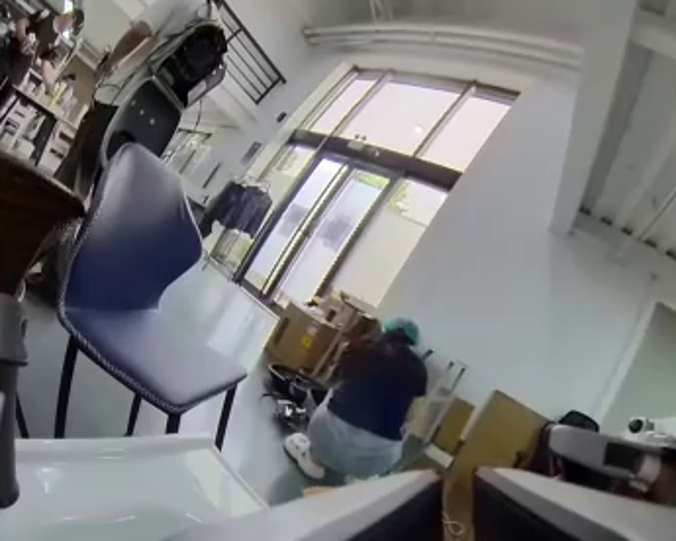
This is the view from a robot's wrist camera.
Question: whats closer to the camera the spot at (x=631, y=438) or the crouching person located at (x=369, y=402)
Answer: Closer: the spot at (x=631, y=438)

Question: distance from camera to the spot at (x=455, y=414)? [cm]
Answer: The camera is 219 centimeters from the spot at (x=455, y=414).

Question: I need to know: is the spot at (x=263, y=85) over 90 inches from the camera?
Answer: yes

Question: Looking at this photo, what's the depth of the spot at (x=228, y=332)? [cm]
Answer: Estimated at 283 centimeters.

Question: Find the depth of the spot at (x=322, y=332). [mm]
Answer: Estimated at 2417 millimeters.

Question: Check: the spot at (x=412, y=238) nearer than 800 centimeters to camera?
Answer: yes

